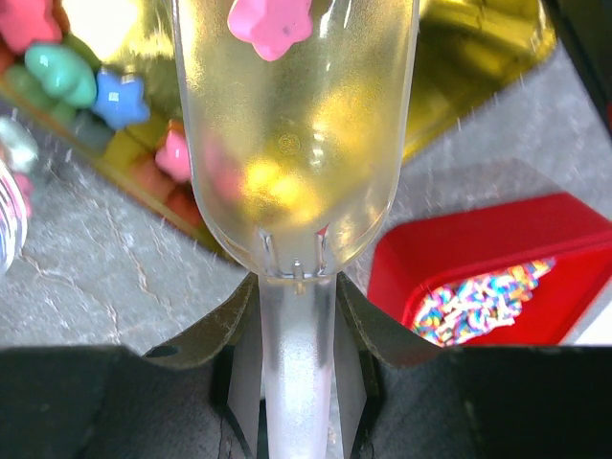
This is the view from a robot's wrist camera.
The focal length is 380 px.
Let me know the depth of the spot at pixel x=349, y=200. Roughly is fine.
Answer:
Depth: 10 centimetres.
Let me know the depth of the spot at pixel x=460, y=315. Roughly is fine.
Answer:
Depth: 35 centimetres.
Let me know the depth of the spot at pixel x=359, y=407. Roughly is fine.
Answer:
Depth: 7 centimetres.
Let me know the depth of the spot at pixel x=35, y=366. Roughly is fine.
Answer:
Depth: 3 centimetres.
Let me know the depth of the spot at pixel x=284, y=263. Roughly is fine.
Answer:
Depth: 11 centimetres.
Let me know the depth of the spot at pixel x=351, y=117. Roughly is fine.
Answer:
Depth: 9 centimetres.
